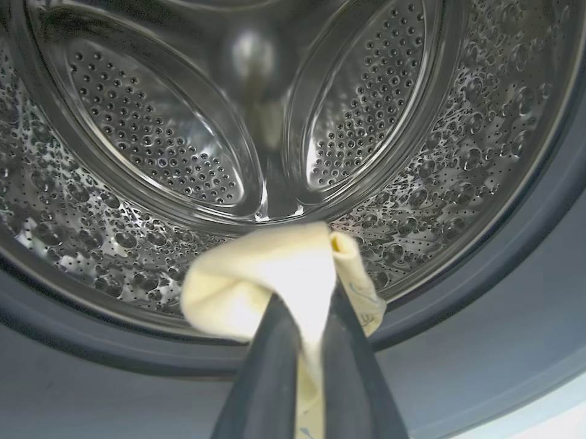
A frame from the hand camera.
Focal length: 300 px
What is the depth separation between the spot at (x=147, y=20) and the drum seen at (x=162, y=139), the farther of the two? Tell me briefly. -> By about 8.0 cm.
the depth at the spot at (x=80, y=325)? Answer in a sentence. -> The spot at (x=80, y=325) sits about 17.9 cm away.
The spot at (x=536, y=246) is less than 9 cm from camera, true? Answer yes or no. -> no
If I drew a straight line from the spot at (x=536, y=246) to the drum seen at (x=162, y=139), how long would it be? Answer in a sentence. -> I'd say 41.2 cm.
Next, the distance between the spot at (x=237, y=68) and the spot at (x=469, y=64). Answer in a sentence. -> The distance is about 27.8 cm.
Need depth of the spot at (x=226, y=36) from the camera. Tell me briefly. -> 33.4 cm or so.
